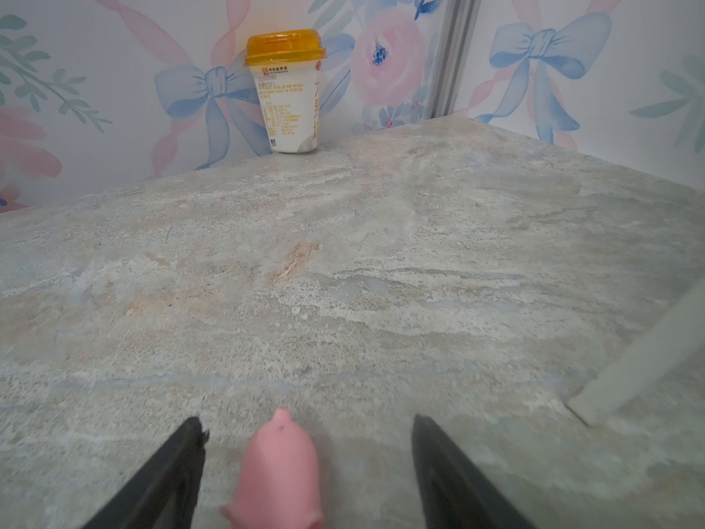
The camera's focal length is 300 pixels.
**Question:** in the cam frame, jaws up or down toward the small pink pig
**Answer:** Down

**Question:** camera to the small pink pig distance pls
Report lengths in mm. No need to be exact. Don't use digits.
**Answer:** Ninety-eight millimetres

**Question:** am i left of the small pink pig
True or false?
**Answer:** False

